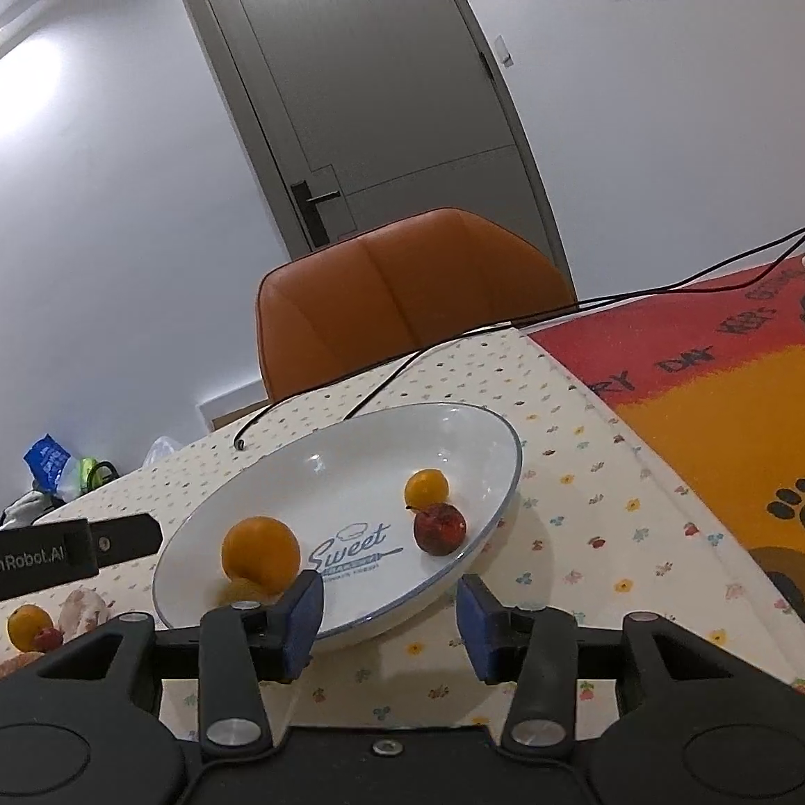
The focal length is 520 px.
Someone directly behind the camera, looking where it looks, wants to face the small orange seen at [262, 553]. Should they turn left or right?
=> Left.
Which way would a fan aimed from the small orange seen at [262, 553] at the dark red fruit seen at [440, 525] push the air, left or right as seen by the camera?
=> Right.
